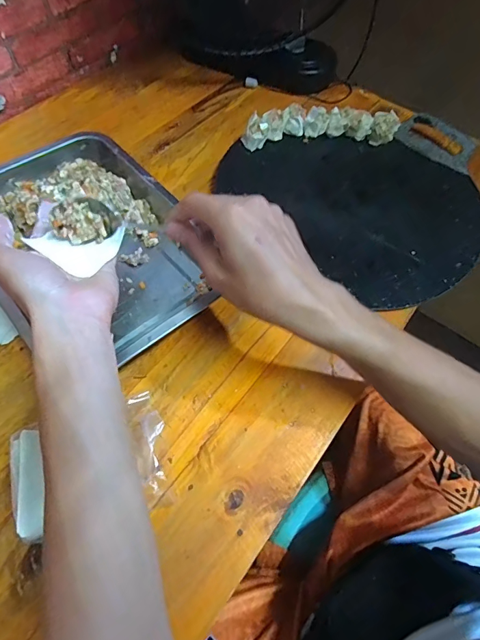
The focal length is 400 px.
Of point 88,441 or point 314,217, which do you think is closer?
point 88,441

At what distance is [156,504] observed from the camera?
326 millimetres

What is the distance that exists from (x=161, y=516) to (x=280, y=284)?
0.21m

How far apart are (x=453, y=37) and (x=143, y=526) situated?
83.2cm

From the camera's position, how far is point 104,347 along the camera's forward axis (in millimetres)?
299

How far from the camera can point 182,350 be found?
400 millimetres

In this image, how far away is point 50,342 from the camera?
0.28 meters

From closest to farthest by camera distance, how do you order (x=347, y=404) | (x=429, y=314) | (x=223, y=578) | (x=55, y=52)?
(x=223, y=578) → (x=347, y=404) → (x=55, y=52) → (x=429, y=314)

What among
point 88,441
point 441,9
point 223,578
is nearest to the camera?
point 88,441

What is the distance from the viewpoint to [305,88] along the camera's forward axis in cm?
65.1

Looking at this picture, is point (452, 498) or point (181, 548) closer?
point (181, 548)

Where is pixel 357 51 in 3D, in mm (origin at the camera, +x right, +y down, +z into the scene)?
(184, -420, 625)

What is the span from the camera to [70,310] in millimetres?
291

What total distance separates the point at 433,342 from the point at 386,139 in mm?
906

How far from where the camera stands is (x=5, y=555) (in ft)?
1.00

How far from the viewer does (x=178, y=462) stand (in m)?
0.34

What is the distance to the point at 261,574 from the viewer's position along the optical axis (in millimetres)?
559

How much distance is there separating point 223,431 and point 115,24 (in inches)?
25.57

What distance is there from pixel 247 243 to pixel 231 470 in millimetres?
193

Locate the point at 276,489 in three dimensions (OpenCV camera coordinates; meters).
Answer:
(0.031, 0.143, 0.337)

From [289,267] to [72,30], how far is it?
54.9 centimetres

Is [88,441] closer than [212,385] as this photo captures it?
Yes

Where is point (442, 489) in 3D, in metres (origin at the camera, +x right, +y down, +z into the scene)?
(0.249, 0.209, 0.490)
